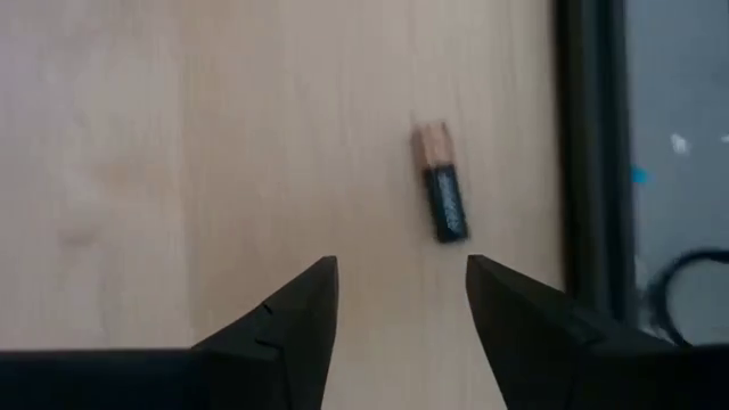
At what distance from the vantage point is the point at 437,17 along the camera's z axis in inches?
6.13

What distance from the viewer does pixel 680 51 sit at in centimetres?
16.4

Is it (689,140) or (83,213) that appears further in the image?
(689,140)

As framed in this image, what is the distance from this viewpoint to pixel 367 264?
0.15 metres

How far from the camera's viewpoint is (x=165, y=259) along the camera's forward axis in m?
0.14

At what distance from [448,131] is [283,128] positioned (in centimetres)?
6.8

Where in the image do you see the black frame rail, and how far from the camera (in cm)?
(587, 149), 14.9 cm

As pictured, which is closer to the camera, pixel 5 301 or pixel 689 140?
pixel 5 301

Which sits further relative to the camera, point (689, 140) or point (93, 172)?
point (689, 140)

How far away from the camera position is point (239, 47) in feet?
0.48

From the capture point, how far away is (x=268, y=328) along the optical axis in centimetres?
6.4

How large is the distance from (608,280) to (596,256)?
10mm

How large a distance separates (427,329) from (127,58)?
0.16 m

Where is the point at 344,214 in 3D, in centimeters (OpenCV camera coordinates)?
(-0.9, 0.3, 15.2)

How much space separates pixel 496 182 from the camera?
0.16 meters

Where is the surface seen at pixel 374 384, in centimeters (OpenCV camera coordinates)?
(0.3, 7.3, 15.2)

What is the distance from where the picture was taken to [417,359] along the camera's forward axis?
0.15m

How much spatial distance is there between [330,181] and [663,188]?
0.15 m
